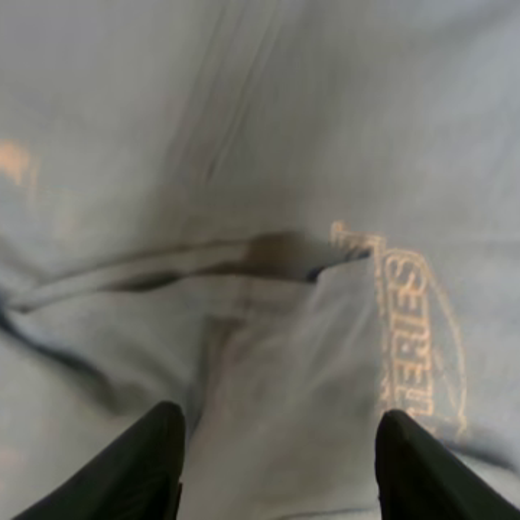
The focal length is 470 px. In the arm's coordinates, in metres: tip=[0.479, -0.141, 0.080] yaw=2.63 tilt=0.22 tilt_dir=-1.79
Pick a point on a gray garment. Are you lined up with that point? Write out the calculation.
Gray garment: at (61, 137)
Where the gripper would land: (296, 298)
Error right in the image ≈ -0.082 m
Error up in the image ≈ 0.057 m
Image right, in the arm's axes = (cos(yaw), sin(yaw)) = (cos(2.63), sin(2.63)) = (-0.872, 0.490)
Image up, in the arm's axes = (-sin(yaw), cos(yaw)) = (-0.490, -0.872)
Move = error right × image right + error up × image up = -0.082 × (-0.872, 0.490) + 0.057 × (-0.490, -0.872) = (0.044, -0.090) m
New position = tip + move = (0.479, -0.141) + (0.044, -0.090) = (0.523, -0.231) m
Length of the move = √(0.044² + (-0.090)²) = 0.100 m
Lined up (within 0.02 m)? 0.100 ≥ 0.02, so no
